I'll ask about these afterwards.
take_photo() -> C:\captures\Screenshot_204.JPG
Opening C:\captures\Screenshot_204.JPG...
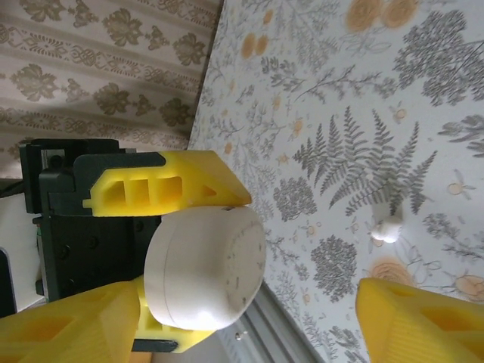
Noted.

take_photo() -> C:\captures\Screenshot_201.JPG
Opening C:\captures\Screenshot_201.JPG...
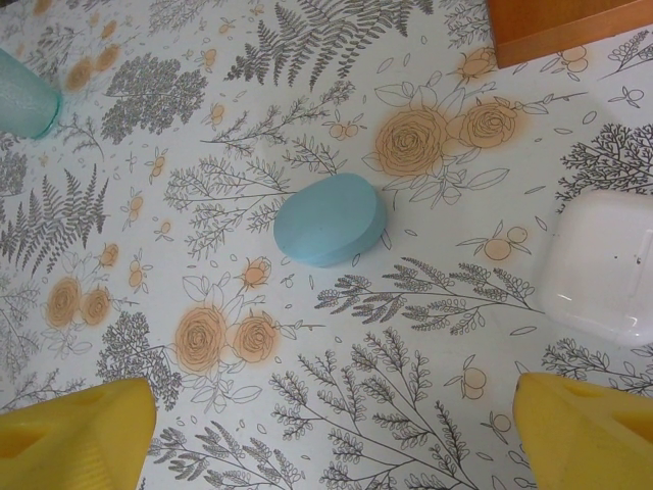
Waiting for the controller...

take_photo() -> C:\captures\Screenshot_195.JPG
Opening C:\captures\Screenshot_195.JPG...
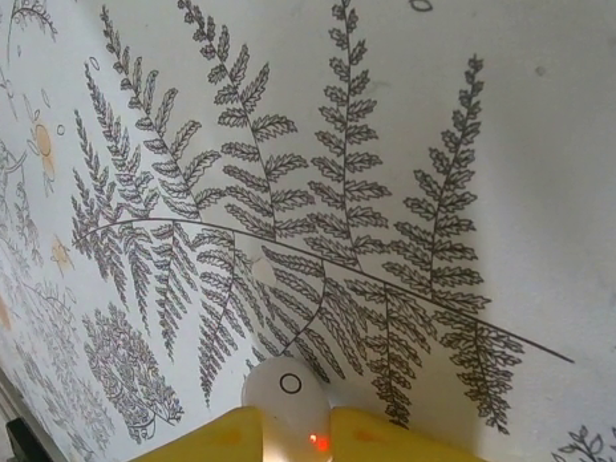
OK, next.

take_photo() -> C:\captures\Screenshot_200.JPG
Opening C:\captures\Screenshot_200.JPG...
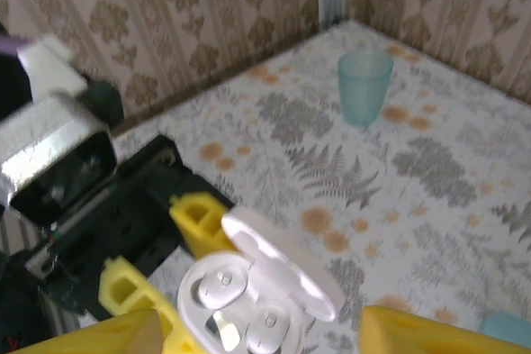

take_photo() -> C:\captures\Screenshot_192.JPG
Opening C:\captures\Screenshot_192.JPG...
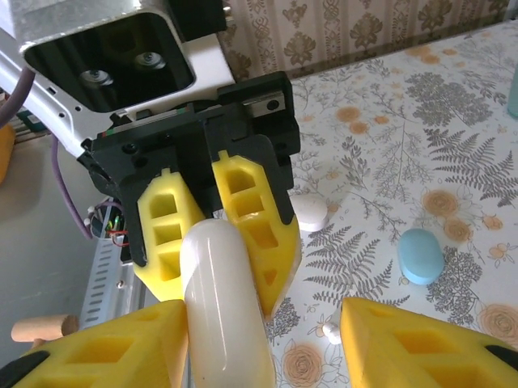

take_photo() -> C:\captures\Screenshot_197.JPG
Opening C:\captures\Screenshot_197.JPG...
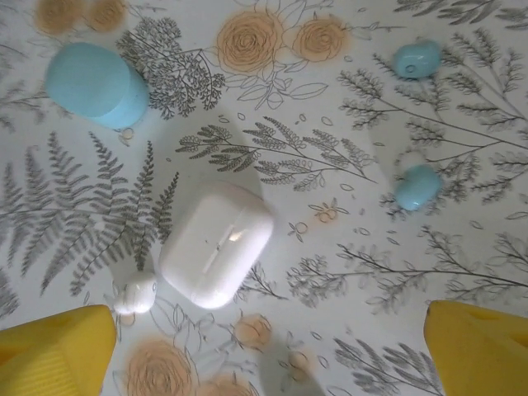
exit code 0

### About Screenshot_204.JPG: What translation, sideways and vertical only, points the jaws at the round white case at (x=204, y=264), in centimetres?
Left 1.4 cm, then up 0.8 cm

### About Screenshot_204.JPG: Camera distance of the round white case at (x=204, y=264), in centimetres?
~9.4 cm

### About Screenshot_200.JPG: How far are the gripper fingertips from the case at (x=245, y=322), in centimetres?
~5.6 cm

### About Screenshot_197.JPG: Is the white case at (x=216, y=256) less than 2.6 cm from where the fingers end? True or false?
False

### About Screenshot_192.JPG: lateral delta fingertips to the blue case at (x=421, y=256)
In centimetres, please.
Right 16.6 cm

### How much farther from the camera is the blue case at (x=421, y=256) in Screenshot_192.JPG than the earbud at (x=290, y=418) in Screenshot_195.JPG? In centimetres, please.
23.3 cm

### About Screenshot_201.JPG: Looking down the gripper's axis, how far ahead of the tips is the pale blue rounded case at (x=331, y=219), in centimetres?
~11.8 cm

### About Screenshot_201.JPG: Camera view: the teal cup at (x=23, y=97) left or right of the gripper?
Left

